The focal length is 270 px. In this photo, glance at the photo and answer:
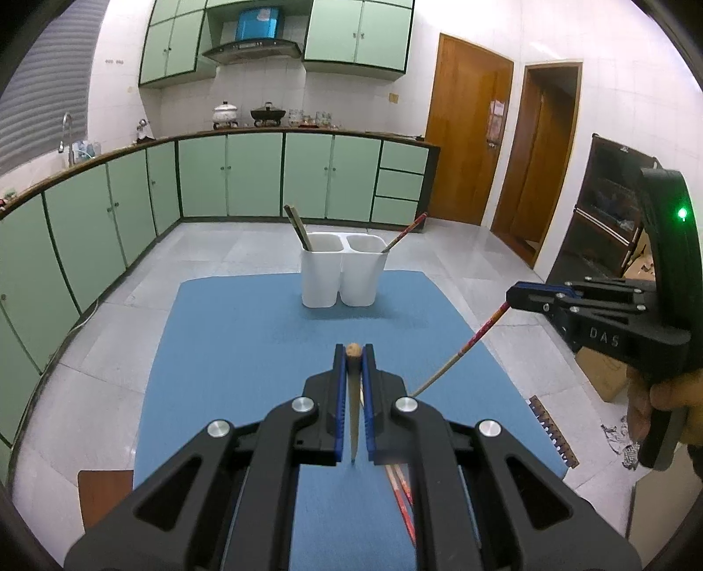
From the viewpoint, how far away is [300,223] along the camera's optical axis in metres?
0.370

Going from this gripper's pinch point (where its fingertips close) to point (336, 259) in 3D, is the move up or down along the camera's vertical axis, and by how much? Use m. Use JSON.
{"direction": "up", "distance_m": 0.081}

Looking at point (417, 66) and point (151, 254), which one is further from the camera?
point (417, 66)

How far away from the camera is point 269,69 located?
5.875 ft

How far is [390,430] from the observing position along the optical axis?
0.239 ft

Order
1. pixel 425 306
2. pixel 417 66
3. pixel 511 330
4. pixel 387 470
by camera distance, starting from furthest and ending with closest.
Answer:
pixel 417 66, pixel 511 330, pixel 425 306, pixel 387 470

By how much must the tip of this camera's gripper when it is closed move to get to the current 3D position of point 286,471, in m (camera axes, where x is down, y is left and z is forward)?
(0.009, 0.016, -0.079)

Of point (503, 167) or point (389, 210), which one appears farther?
point (503, 167)

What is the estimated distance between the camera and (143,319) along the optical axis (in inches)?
40.54

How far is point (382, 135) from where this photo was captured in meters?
1.865

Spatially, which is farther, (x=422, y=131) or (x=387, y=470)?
(x=422, y=131)

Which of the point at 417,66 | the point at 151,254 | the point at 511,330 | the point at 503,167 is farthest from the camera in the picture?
the point at 503,167

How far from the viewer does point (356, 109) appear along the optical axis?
83.37 inches

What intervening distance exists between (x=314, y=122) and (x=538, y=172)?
2.471 metres

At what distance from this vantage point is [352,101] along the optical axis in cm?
206.8

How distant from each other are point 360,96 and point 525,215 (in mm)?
2271

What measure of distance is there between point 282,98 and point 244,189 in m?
0.981

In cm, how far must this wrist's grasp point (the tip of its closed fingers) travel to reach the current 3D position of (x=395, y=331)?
35.2

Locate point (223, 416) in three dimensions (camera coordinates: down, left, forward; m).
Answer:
(0.167, 0.169, 0.291)

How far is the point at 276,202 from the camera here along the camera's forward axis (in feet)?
6.740

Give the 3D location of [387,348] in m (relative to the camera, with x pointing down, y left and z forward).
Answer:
(0.101, -0.056, 0.435)

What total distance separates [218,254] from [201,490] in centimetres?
183.2

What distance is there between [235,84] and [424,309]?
8.749ft

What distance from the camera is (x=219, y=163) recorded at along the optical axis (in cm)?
179.9

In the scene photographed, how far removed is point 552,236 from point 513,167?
101.2 cm

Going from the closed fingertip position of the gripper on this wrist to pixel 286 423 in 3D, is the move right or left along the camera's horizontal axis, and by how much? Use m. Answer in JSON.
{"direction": "left", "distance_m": 0.019}

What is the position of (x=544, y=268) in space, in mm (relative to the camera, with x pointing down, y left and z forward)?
(-173, -1693, 1952)
